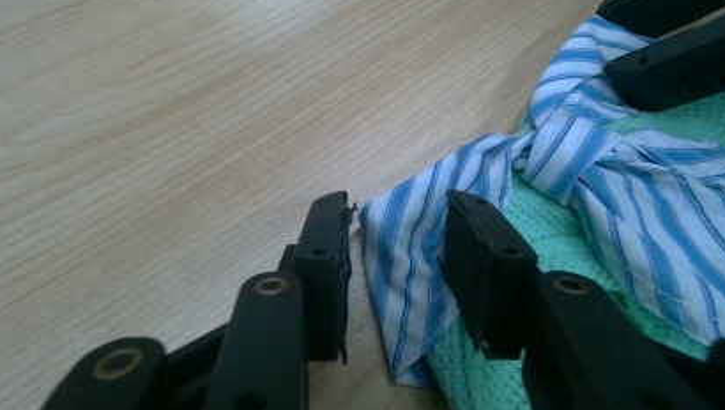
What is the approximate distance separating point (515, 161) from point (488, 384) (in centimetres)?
5.7

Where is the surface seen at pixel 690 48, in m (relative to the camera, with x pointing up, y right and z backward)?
(0.045, 0.094, -0.110)

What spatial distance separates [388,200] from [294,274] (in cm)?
3.3

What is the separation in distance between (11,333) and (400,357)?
0.101 metres

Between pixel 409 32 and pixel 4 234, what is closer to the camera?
pixel 4 234

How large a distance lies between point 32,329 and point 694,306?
0.160 m

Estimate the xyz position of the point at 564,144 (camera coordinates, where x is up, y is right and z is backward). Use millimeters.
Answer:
(16, 52, -98)

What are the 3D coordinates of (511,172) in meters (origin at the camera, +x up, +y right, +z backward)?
(0.009, 0.042, -0.107)

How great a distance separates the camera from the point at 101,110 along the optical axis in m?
0.122

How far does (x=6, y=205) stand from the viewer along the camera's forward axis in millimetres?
109

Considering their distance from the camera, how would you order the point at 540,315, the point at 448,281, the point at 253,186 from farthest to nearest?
1. the point at 253,186
2. the point at 448,281
3. the point at 540,315

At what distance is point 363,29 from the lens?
143 millimetres

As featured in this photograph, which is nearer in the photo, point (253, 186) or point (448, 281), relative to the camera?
point (448, 281)

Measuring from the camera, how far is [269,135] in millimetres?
124

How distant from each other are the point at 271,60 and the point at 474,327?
11.0 cm

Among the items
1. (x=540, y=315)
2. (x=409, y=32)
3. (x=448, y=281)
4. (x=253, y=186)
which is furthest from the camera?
(x=409, y=32)

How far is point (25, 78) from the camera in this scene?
0.408ft

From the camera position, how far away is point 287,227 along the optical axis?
0.373 ft

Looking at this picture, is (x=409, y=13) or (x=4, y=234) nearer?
(x=4, y=234)

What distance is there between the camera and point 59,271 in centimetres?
10.4

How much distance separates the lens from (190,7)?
0.140 meters

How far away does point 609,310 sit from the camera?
61 millimetres

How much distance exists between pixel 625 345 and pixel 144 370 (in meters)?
0.068
